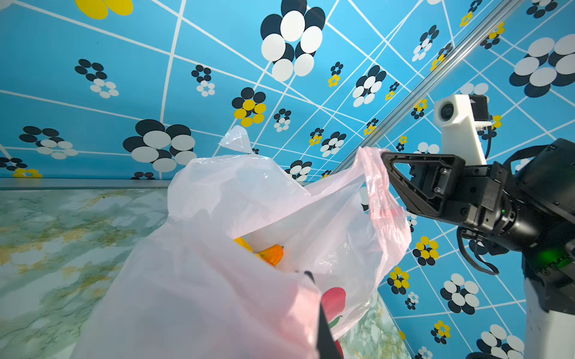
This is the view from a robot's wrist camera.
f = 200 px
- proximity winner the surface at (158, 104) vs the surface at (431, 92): the surface at (158, 104)
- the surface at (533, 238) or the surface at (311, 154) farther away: the surface at (311, 154)
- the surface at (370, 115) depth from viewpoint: 79 centimetres
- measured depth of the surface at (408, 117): 81 centimetres
